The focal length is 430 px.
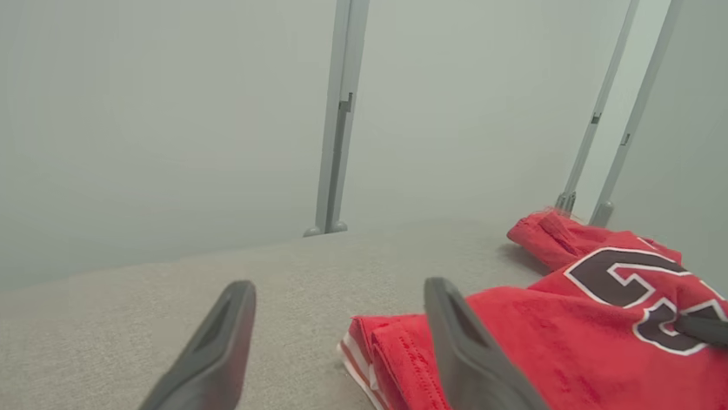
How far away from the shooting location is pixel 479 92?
0.98 m

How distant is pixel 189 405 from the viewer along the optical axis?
0.06 m

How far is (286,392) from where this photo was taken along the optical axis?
9.48 inches

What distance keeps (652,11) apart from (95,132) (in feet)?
4.09

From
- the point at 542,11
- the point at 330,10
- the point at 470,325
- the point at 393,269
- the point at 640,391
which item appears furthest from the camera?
the point at 542,11

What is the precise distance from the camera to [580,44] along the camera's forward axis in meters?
1.11

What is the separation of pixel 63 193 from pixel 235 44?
33.4 centimetres

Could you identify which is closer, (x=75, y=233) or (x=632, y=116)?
(x=75, y=233)

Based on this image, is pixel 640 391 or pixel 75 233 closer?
pixel 640 391

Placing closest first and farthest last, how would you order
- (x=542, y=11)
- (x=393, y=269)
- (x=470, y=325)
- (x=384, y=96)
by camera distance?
(x=470, y=325)
(x=393, y=269)
(x=384, y=96)
(x=542, y=11)

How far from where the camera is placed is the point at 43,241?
59.3cm

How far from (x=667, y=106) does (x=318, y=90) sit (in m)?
0.85

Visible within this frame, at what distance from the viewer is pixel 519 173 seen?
116.1 cm

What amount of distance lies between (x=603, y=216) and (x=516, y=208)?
25.1 centimetres

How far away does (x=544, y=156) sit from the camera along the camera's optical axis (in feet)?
3.91

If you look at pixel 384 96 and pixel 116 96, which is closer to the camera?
pixel 116 96

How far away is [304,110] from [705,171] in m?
0.89

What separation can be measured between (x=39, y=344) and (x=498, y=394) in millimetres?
300

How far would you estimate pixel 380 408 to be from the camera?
0.24 meters

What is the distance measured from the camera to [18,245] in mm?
576

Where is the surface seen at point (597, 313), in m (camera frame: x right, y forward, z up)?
(0.137, 0.245, -0.064)

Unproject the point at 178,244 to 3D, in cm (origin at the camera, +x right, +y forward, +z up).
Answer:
(-31.7, 71.5, -6.7)

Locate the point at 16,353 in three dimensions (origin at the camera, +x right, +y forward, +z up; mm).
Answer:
(-216, 242, -91)
